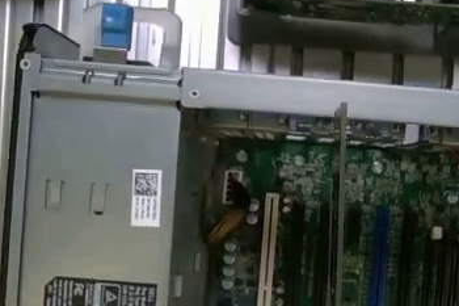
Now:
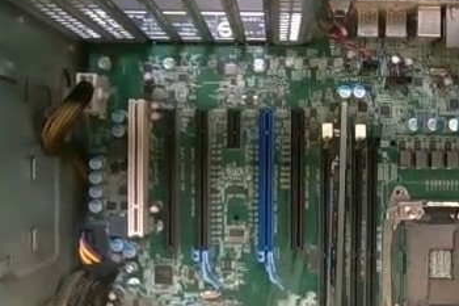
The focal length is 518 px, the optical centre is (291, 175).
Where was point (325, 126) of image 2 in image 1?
[436, 229]
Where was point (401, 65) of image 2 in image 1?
out of view
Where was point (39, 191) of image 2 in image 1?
[198, 278]
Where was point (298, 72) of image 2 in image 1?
[411, 176]
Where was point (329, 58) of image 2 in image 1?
[439, 165]
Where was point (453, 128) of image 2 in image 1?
out of view
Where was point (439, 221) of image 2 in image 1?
out of view
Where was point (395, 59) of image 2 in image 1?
out of view
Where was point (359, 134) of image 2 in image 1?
out of view
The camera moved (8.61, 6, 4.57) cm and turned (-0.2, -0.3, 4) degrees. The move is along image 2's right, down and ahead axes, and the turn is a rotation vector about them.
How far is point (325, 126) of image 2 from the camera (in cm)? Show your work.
In image 1: (436, 229)
Lens distortion: small
With the camera's turn undone = (436, 229) rotated by (0.2, 0.3, -4) degrees = (442, 217)
Shift in x = 442 - 325 = 117 px
Pixels from centre = 442 - 291 = 151 px
Depth = (focal length · move right - pixels from centre · move ahead) / shift = (518 · 8.61 - 151 · 4.57) / 117 = (4459.98 - 690.07) / 117 = 3769.91 / 117 = 32.2 cm
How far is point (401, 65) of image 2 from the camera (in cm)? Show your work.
In image 1: out of view, so can't triangulate
Depth ≈ 33.7 cm
